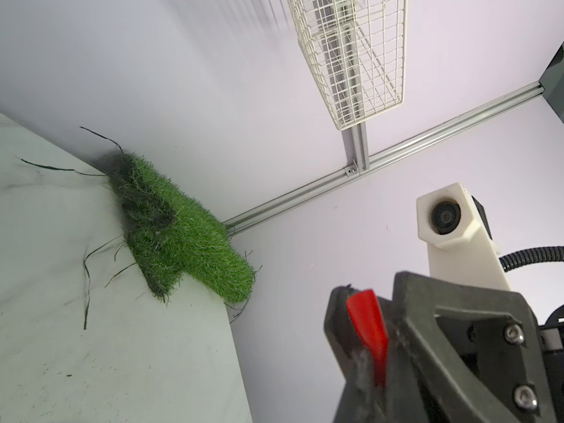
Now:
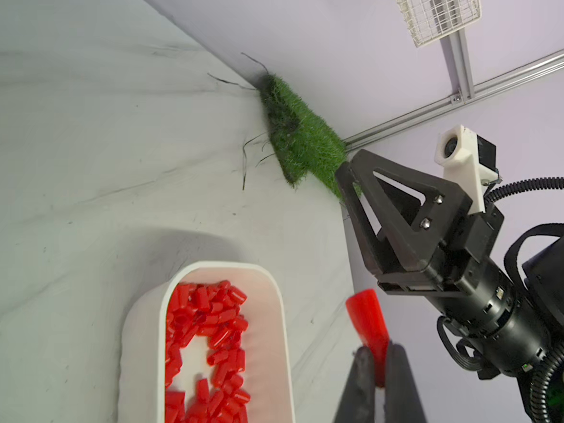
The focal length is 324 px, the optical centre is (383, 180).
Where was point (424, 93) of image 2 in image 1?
[319, 167]
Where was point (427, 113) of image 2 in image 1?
[321, 186]
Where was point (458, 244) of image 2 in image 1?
moved
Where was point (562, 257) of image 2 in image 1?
moved
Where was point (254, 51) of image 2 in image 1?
[101, 126]
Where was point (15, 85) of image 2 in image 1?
out of view
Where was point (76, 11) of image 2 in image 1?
out of view
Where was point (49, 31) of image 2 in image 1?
out of view
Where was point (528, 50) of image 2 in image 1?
[414, 125]
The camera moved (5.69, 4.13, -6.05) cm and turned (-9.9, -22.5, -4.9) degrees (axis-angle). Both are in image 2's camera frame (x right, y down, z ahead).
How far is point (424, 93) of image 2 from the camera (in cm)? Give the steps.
Match in image 1: (319, 167)
Lens distortion: small
Corrected for the turn = (319, 167) rotated by (9.9, 22.5, 4.9) degrees = (452, 109)
Shift in x = 452 - 424 = 28 px
Pixels from centre = 452 - 383 = 69 px
Depth = (focal length * move right - pixels from centre * move ahead) / shift = (324 * 5.69 - 69 * (-6.05)) / 28 = (1843.56 - (-417.45)) / 28 = 2261.01 / 28 = 80.8 cm
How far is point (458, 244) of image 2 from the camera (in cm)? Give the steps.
Match in image 1: it moved, so can't triangulate
Depth ≈ 21.0 cm
